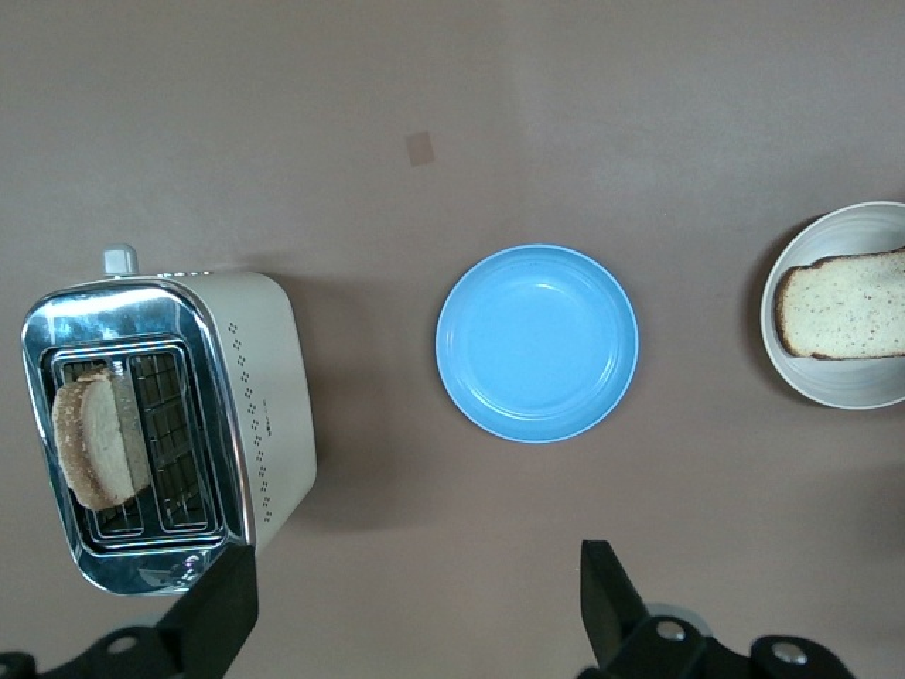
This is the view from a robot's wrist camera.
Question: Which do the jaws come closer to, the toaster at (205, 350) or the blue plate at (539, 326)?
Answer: the toaster

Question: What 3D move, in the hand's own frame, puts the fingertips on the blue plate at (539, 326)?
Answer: right: 3.6 inches, up: 1.9 inches, forward: 15.5 inches

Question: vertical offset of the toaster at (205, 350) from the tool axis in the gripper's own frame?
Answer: up: 1.5 inches

